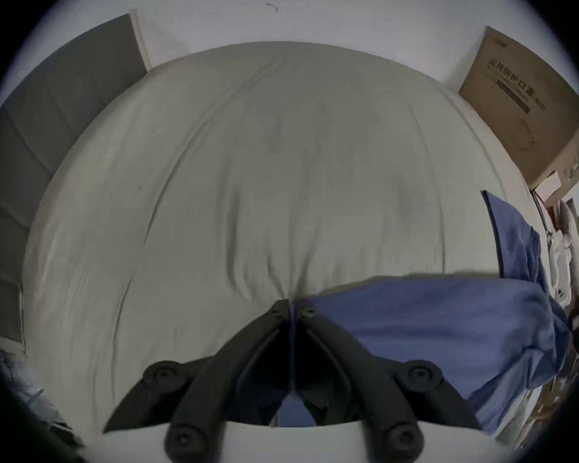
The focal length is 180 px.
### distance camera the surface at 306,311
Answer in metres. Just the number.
0.092

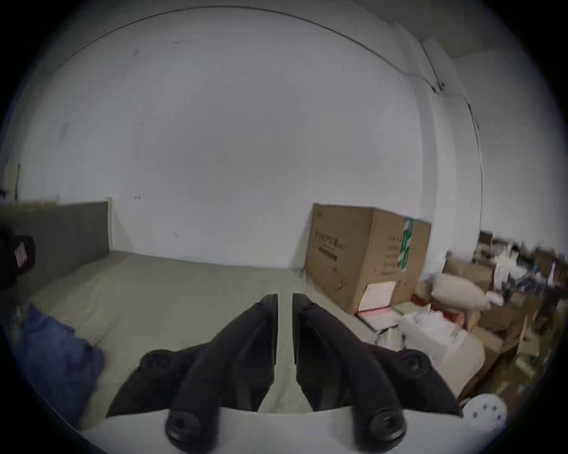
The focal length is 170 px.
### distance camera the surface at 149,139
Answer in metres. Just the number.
0.811

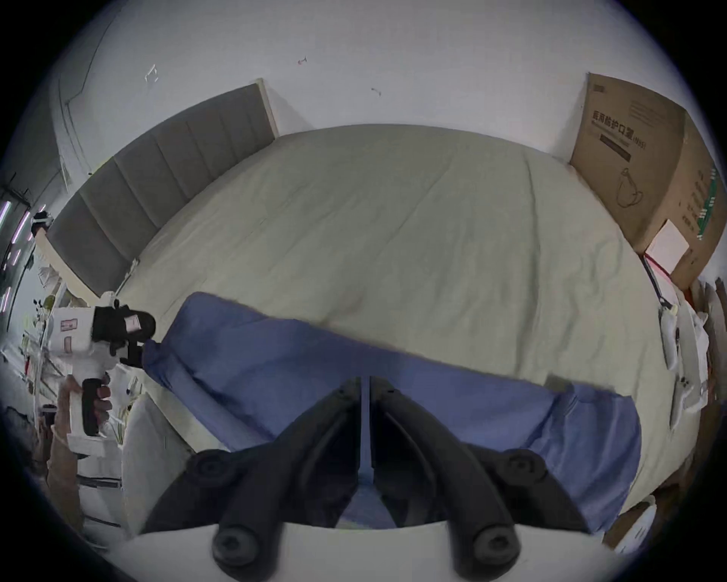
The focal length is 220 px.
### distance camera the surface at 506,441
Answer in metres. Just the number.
0.135

